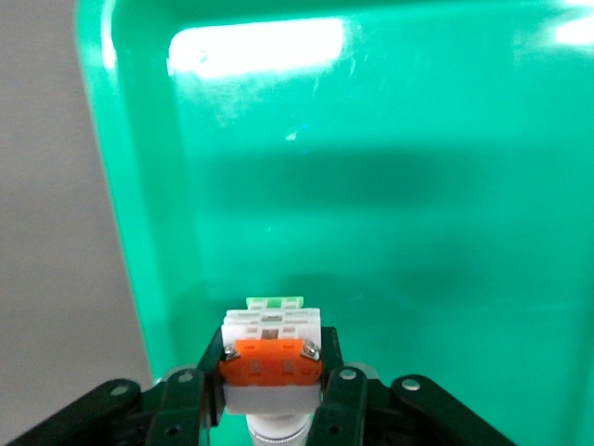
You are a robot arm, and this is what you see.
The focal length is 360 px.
What distance separates the white switch at [271, 323] from the camera? I need it in centimeters. Digits only. 13.8
Estimate how far from the lens the surface at [24, 54] is. I need it in centimeters. Digits only. 16.8
How far does the camera sit from the surface at [185, 168]? I need it in centimeters. Digits only. 17.9
Determine whether the surface at [181, 378] is located at a distance greater than 20 cm from the camera. Nope
Which sits further from the lens, the surface at [222, 423] or the surface at [504, 277]? surface at [222, 423]
What's the depth of the surface at [83, 250] in this frame? I need it in centimeters. Digits only. 19.8
